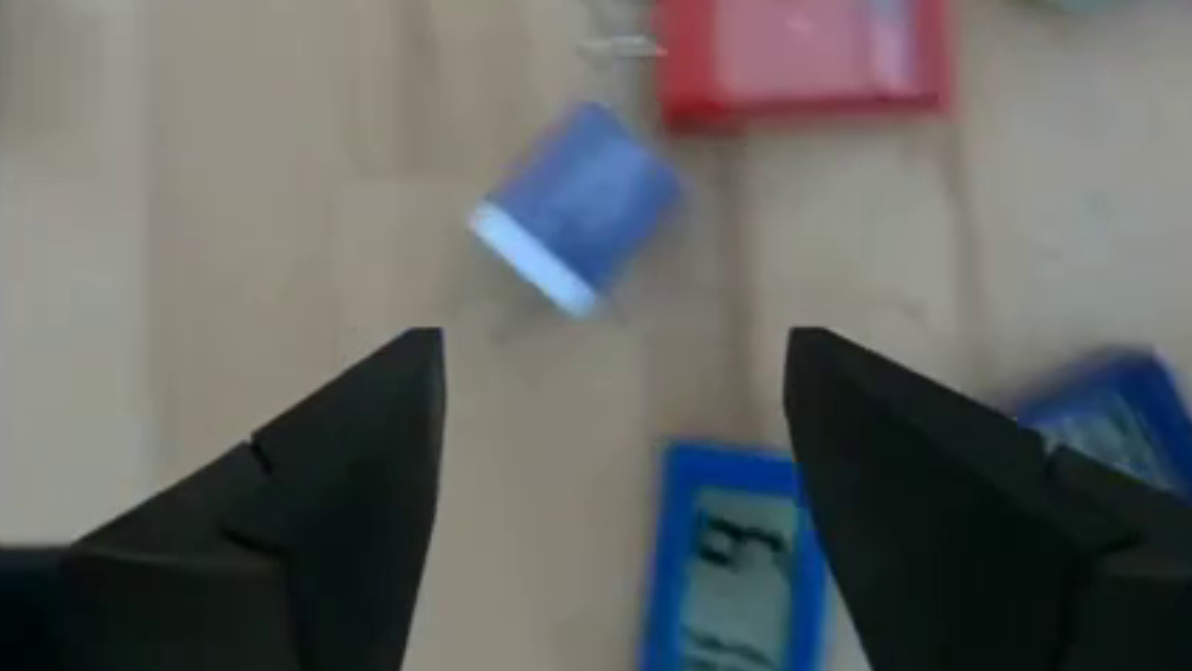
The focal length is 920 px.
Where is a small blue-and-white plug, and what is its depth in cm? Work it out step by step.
Location: (576, 204)
Edges: (517, 275), (643, 139)
Apparent size = sqrt((643 - 517)^2 + (275 - 139)^2) = 185 px
Real size ≈ 3.5 cm
Depth = focal length * real size / apparent size = 920 * 3.5 / 185 = 17.4 cm
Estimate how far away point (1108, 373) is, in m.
0.181
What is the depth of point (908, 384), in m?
0.085
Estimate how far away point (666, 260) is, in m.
0.199
